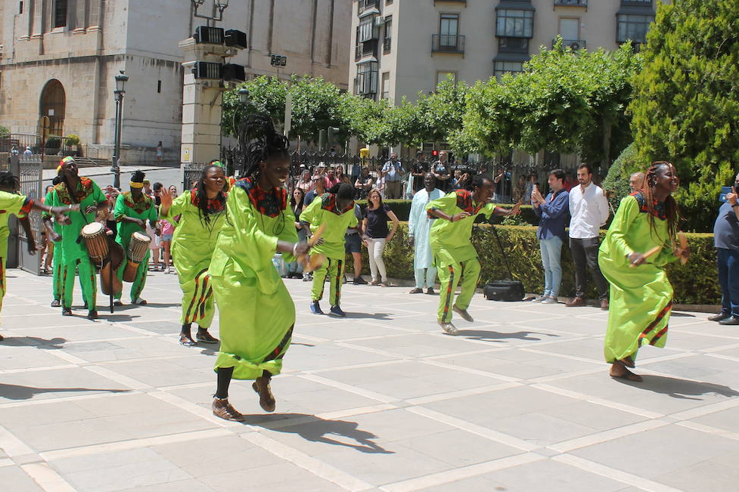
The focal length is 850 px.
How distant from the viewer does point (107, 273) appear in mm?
10465

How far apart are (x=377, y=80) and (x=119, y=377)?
40.1 metres

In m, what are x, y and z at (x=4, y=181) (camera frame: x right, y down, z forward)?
(-3.83, -0.67, 8.75)

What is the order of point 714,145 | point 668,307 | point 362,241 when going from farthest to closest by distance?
point 362,241
point 714,145
point 668,307

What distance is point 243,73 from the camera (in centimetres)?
2108

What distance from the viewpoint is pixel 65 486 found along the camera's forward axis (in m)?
4.32

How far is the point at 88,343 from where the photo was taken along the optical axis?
331 inches

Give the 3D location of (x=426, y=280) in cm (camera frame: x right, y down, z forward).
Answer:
(96, 58, 1425)

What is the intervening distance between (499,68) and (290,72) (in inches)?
528

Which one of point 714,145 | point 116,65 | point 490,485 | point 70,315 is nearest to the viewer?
point 490,485

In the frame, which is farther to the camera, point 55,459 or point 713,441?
point 713,441

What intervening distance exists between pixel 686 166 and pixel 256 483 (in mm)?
10437

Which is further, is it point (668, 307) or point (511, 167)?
point (511, 167)

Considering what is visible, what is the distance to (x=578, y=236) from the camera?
1231cm

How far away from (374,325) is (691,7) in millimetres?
7528

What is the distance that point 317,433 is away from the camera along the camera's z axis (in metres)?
5.44

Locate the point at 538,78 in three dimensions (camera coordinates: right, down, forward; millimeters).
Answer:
(5812, -5771, 29329)

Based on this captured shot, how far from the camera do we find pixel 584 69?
29.7m

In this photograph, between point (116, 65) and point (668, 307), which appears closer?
point (668, 307)

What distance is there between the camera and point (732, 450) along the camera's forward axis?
5.44m

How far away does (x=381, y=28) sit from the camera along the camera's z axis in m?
45.0

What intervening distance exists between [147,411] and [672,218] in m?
4.78

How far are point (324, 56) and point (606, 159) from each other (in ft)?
86.1
